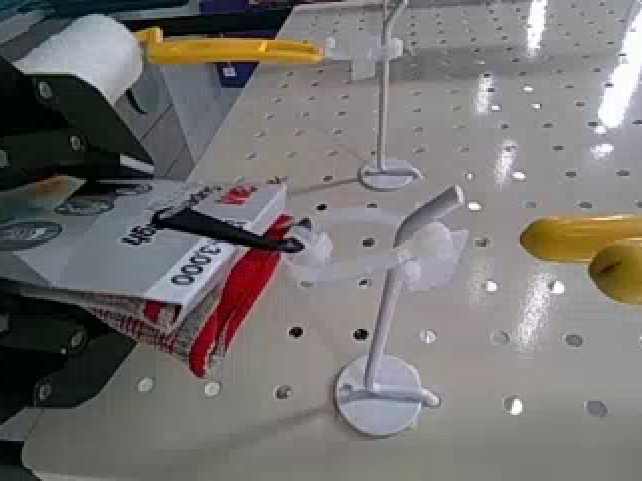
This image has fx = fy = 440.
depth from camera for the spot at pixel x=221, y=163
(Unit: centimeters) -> 30.6 cm
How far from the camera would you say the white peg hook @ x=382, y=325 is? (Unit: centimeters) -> 12.8 cm
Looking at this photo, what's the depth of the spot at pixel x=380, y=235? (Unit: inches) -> 9.2 in
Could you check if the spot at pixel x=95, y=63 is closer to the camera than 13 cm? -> no
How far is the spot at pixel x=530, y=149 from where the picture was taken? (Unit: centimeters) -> 27.3 cm
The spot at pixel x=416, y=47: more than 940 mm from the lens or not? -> no
